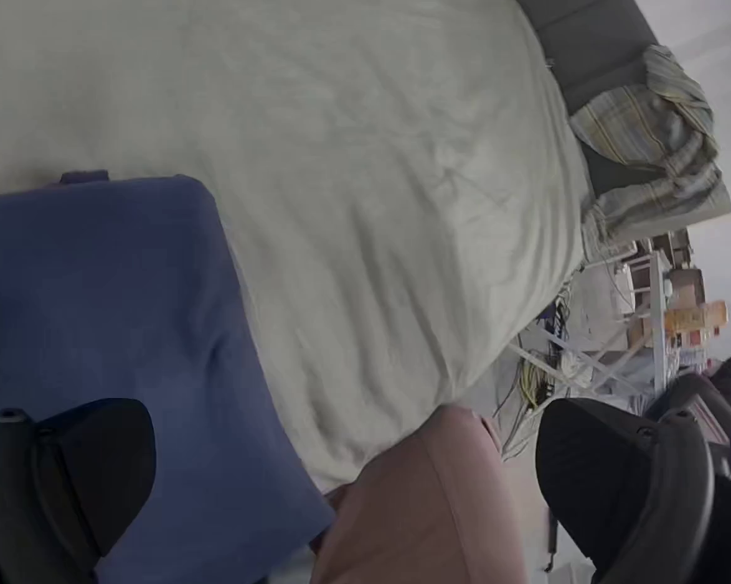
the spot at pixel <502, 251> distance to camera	15 inches.
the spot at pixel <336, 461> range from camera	9 inches.
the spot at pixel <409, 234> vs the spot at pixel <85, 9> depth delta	7 inches.
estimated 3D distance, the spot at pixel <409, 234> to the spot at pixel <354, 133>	4 inches.
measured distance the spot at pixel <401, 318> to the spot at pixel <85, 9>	12 inches.
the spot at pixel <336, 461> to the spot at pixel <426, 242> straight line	7 inches.
